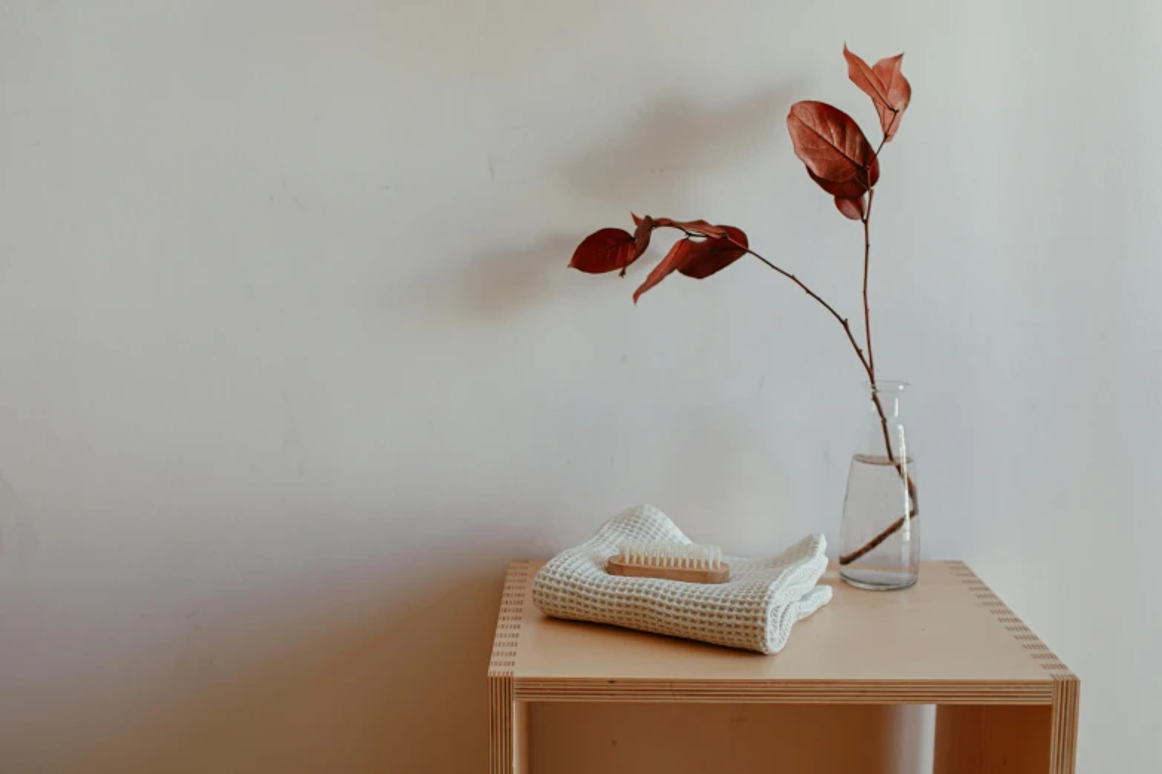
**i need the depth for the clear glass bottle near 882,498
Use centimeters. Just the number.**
132.6

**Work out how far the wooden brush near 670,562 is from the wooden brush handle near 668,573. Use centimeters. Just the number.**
1.0

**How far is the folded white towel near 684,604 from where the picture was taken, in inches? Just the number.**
48.5

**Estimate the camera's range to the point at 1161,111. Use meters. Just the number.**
1.381

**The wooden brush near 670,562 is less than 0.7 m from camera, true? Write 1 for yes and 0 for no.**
0

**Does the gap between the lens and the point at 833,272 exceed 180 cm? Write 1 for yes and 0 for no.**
0

